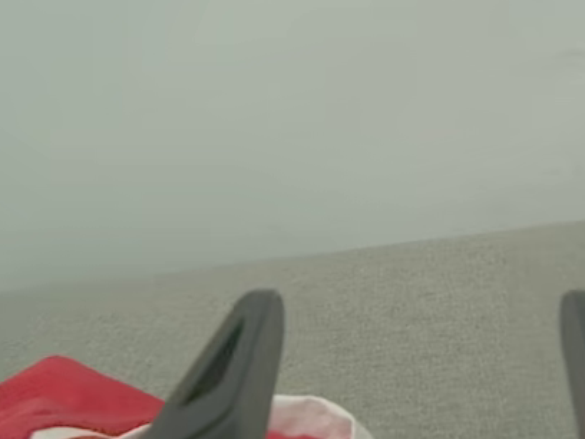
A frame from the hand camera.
A string stretched from point (267, 3) to point (2, 195) would measure 295 mm.
From the lens, point (267, 3) is about 561 mm away.
Of point (334, 388) and point (215, 159), nearest the camera position is point (334, 388).
The camera is separated from point (2, 195) by 667 mm.
With point (516, 337) set to zero depth, point (214, 105) sits at 274 mm.
Along the camera's viewing axis, point (174, 159) is 627 mm out.
The distance of point (214, 105) from point (174, 159) is about 62 mm.
